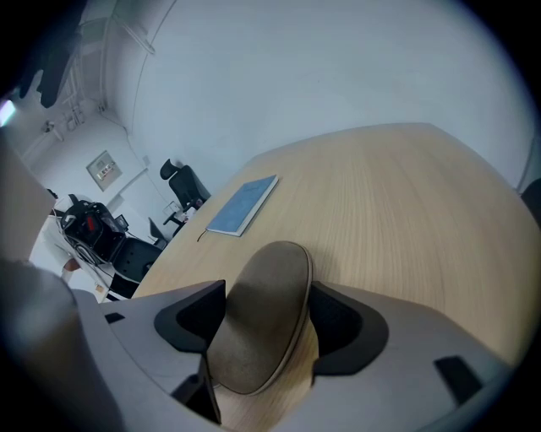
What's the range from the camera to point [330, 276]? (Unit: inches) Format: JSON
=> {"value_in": 5.0}
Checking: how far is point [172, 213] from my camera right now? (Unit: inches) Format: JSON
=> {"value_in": 54.1}
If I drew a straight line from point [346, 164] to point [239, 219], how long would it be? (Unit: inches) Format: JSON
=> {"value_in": 10.9}
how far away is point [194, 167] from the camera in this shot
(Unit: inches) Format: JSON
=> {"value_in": 43.7}
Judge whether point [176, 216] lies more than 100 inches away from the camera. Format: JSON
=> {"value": false}
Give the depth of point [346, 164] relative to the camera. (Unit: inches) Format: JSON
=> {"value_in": 10.4}
